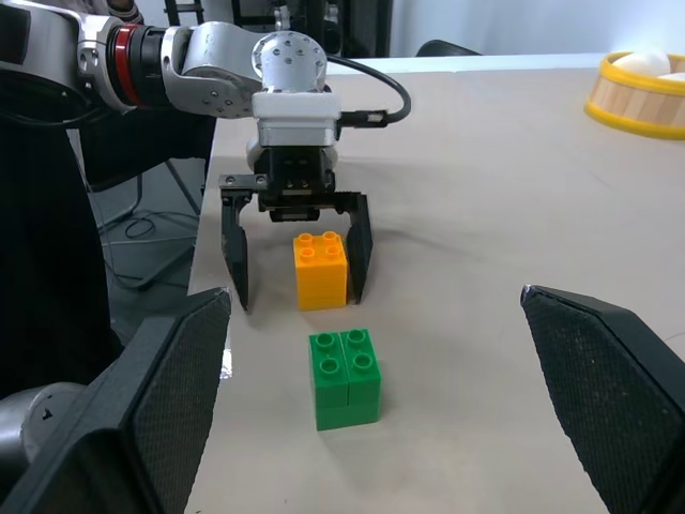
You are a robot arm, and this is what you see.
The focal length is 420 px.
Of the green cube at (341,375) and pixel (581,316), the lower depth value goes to pixel (581,316).
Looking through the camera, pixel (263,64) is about 281 mm away.
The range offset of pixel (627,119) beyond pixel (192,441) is 444 mm.
